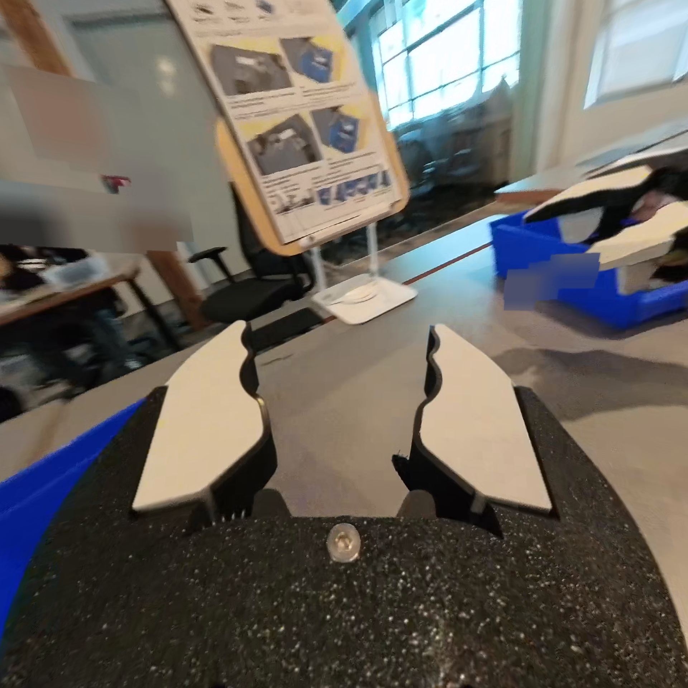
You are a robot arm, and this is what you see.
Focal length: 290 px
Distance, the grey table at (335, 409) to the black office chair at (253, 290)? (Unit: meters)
1.381 metres.
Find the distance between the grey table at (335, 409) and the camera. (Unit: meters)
0.388 metres.
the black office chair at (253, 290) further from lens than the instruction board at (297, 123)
Yes.
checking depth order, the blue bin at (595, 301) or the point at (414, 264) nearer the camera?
The blue bin at (595, 301).
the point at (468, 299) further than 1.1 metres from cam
No.
